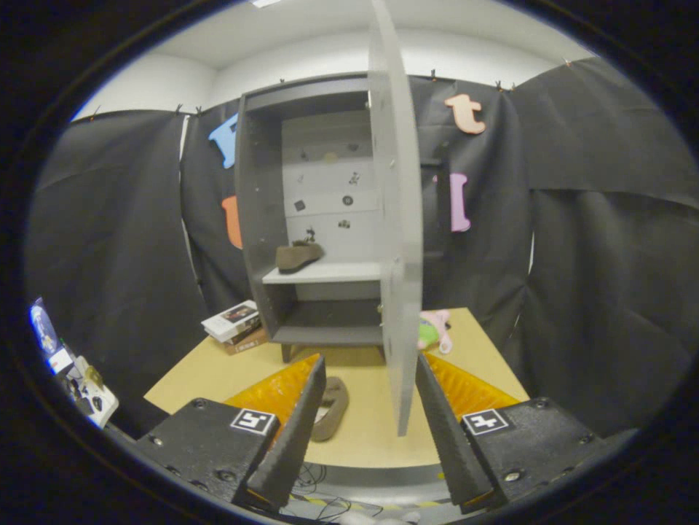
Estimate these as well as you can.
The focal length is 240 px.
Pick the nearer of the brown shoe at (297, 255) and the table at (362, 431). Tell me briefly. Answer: It looks like the table is nearer.
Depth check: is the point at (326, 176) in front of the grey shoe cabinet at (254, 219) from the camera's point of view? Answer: No.
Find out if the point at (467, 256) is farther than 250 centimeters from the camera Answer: No.
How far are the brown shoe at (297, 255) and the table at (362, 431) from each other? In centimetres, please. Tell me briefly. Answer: 54 centimeters or so.
